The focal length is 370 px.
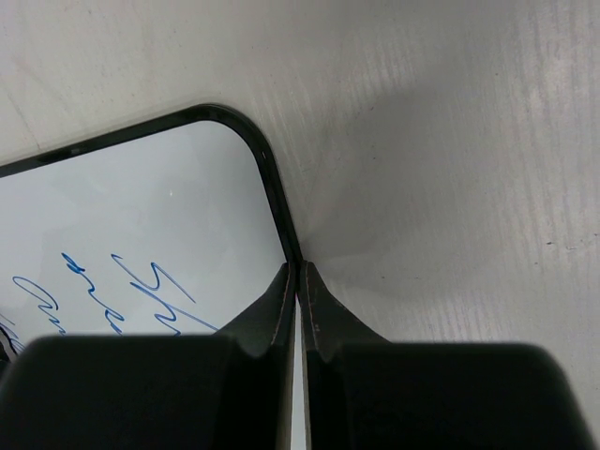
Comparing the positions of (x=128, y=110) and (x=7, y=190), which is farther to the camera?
(x=7, y=190)

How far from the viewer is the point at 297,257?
0.499 ft

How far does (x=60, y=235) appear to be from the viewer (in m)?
0.203

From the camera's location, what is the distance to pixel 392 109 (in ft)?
0.384

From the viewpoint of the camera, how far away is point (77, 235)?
0.198 meters

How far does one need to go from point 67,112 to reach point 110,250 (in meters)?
0.071

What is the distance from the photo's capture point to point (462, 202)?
12.1 cm

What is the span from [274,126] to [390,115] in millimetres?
41

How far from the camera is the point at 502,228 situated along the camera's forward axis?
120 mm

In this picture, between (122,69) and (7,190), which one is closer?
(122,69)

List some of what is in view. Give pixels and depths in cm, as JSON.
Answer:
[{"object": "whiteboard", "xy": [140, 206], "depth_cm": 17.2}]

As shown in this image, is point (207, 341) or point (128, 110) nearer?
point (207, 341)

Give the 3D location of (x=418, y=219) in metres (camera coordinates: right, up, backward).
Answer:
(0.041, 0.004, -0.129)

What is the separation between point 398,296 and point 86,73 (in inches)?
6.28

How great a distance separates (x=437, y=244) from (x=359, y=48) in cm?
7.1

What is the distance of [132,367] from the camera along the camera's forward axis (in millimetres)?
32

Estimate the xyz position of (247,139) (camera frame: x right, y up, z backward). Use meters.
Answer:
(-0.020, 0.034, -0.138)

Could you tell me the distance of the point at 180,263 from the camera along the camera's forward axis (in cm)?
17.8
